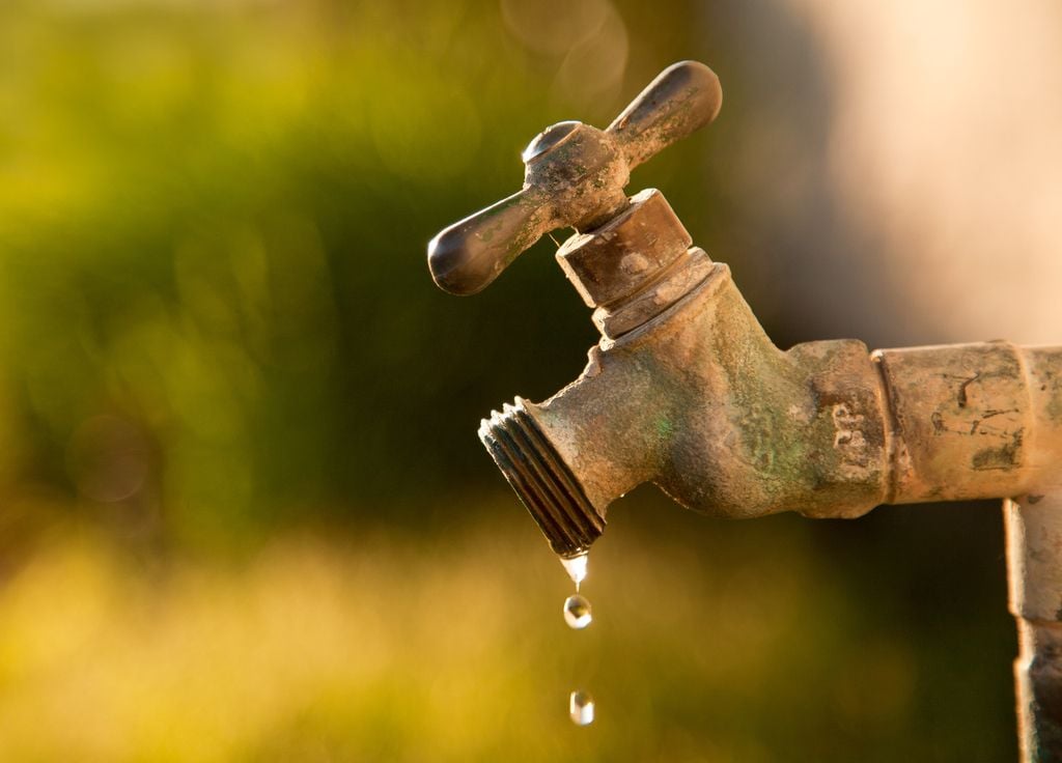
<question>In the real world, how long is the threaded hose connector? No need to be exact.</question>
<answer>3 cm</answer>
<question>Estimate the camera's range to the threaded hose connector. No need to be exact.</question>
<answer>21 cm</answer>
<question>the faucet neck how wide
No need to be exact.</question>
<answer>2 cm</answer>
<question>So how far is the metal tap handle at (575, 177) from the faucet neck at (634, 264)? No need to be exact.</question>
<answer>2 cm</answer>
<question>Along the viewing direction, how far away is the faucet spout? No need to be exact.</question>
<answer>22 cm</answer>
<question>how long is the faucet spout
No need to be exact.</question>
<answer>7 cm</answer>
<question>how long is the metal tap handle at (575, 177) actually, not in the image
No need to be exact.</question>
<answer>5 cm</answer>
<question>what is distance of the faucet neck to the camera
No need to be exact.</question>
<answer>22 cm</answer>
